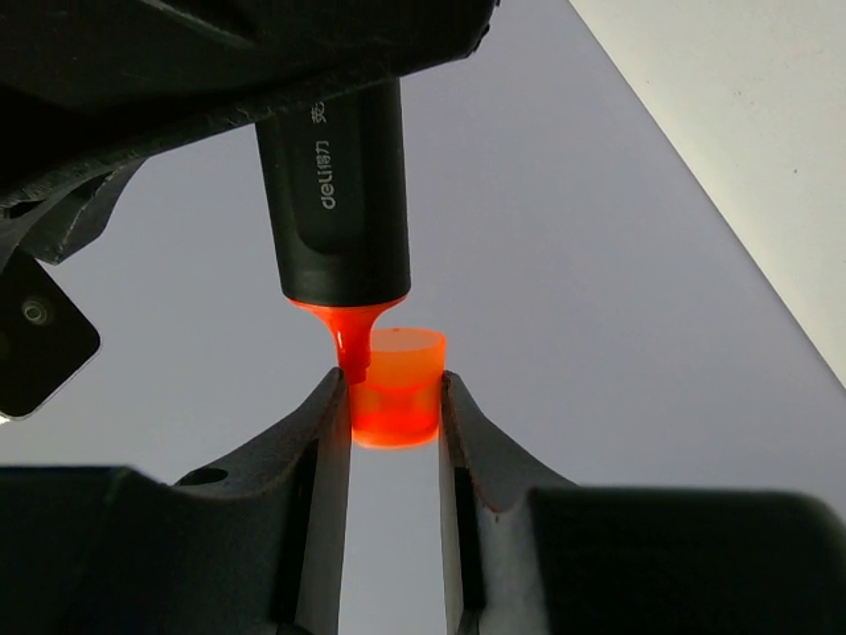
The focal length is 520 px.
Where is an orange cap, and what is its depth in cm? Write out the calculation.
Location: (394, 409)
Endpoints: (393, 447), (401, 329)
Size in pixels = sqrt((401 - 393)^2 + (447 - 329)^2) = 118 px
Physical size ≈ 3.3 cm
Distance = focal length * physical size / size in pixels = 520 * 3.3 / 118 = 14.5 cm
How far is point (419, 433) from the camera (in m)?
0.14
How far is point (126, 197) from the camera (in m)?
0.63
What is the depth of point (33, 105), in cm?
8.1
